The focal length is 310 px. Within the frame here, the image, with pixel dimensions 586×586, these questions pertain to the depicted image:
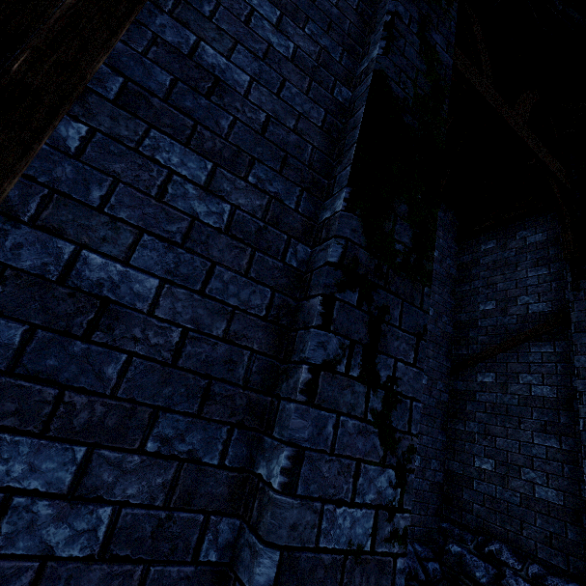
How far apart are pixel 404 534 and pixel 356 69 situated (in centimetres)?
331

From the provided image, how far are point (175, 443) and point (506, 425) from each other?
627 cm

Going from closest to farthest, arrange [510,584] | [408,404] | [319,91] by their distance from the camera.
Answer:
[408,404], [319,91], [510,584]

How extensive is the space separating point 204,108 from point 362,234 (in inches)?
46.9

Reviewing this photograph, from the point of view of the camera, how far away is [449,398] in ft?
21.8

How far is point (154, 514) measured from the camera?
1306mm

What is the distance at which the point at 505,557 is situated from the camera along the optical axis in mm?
4772

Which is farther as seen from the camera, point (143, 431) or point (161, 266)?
point (161, 266)

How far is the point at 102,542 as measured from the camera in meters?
1.20

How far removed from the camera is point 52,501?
1.15m

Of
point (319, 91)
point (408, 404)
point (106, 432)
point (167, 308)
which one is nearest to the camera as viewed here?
point (106, 432)

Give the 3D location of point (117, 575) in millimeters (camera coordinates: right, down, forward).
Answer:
(-685, 1101, 1206)

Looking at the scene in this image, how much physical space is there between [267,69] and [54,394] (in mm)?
2268

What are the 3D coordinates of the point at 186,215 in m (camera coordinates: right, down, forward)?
(-0.56, -0.41, 1.62)

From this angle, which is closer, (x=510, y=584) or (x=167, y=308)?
(x=167, y=308)

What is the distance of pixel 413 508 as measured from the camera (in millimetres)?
5487

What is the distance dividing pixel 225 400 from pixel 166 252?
2.60 feet

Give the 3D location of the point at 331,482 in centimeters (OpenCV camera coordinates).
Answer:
(18, 87, 143)

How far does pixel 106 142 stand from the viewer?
1.49m

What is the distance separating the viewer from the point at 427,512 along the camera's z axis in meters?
5.63

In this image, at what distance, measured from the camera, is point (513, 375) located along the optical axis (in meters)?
5.80

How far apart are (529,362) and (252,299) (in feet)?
20.1

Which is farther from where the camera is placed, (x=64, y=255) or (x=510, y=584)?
(x=510, y=584)
